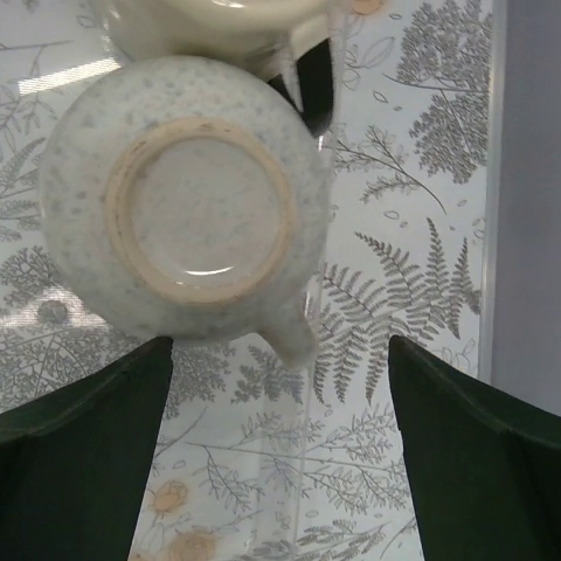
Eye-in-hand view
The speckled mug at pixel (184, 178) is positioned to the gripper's left.
